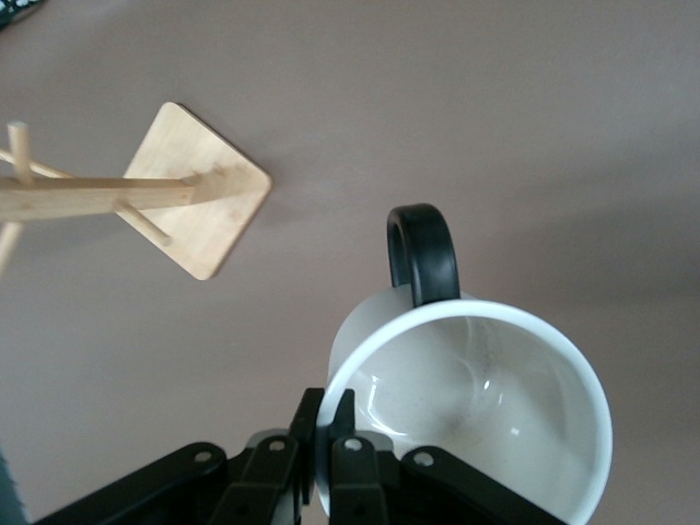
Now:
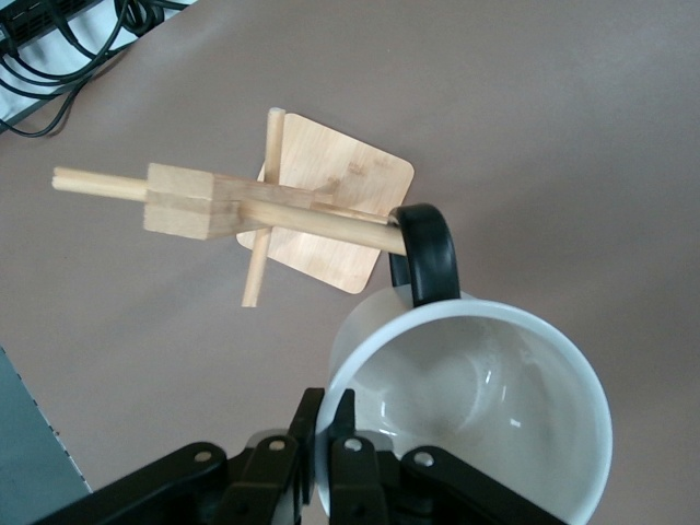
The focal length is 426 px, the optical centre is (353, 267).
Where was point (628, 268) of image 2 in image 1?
hidden
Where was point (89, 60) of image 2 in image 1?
[7, 5]
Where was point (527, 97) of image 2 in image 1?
[387, 139]
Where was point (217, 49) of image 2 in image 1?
[121, 24]
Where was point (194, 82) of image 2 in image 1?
[97, 51]
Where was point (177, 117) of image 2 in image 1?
[80, 80]
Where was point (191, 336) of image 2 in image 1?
[67, 278]
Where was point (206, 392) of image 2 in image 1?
[72, 328]
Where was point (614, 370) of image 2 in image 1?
hidden
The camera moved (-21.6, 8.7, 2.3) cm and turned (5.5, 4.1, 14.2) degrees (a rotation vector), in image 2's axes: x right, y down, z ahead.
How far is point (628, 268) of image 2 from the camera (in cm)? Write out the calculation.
Match in image 1: hidden, so can't triangulate
Depth ≈ 47.0 cm
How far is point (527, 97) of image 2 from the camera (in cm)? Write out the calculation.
Match in image 1: (387, 139)
Lens distortion: small
With the camera's turn undone = (387, 139) rotated by (-5.5, -4.1, -14.2) degrees = (330, 182)
Parallax in x = 330 - 527 = -197 px
Pixels from centre = 330 - 353 = -23 px
Depth = (focal length * move right - pixels from centre * move ahead) / parallax = (426 * (-21.6) - (-23) * 2.3) / (-197) = (-9201.6 - (-52.9)) / (-197) = -9148.7 / (-197) = 46.4 cm
